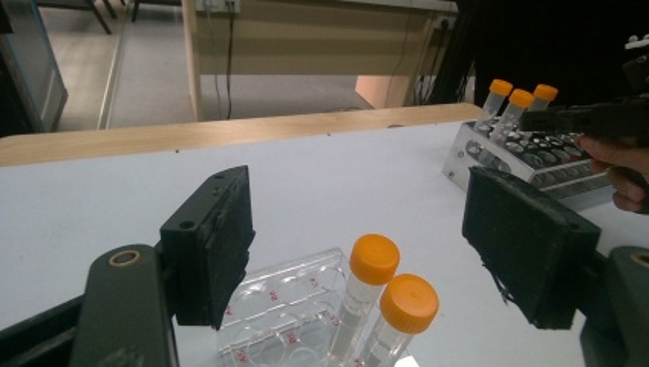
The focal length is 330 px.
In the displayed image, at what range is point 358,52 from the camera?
5.468 feet

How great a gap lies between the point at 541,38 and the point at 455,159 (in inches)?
43.26

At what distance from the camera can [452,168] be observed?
41.7cm

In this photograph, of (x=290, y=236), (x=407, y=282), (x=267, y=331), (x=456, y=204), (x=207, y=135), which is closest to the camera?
(x=407, y=282)

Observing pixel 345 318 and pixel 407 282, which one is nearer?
pixel 407 282

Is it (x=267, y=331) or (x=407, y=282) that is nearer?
(x=407, y=282)

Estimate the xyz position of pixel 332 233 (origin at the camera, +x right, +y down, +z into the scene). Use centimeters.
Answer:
(0.8, 4.8, 32.0)

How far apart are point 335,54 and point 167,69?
1414 mm

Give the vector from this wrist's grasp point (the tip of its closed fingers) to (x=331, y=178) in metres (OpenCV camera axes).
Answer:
(-0.001, -0.008, 0.279)

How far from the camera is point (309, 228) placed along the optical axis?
320 millimetres

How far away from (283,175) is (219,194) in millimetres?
303

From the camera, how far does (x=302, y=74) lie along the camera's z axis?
1.642 metres

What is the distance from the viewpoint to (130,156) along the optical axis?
1.208 ft

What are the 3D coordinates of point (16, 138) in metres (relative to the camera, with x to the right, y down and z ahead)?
(-0.371, -0.054, 0.397)

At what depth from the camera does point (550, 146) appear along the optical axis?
0.371 m

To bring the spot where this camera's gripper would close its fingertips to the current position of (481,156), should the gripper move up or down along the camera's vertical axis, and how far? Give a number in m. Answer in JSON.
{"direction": "up", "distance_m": 0.033}

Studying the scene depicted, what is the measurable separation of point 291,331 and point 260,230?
0.153 metres

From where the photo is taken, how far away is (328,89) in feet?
8.197

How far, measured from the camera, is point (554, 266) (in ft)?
0.227

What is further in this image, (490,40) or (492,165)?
(490,40)

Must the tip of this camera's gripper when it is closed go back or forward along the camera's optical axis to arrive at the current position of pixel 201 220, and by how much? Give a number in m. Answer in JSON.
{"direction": "back", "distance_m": 0.043}

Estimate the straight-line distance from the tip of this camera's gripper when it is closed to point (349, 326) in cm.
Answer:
8.9

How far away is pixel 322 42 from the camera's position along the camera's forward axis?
1.579m

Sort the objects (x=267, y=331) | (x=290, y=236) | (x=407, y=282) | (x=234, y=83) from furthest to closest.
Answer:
(x=234, y=83), (x=290, y=236), (x=267, y=331), (x=407, y=282)

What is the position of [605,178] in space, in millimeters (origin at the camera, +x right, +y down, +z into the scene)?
(359, -7, 421)

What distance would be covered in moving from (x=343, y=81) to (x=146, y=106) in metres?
1.468

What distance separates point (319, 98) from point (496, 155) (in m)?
2.063
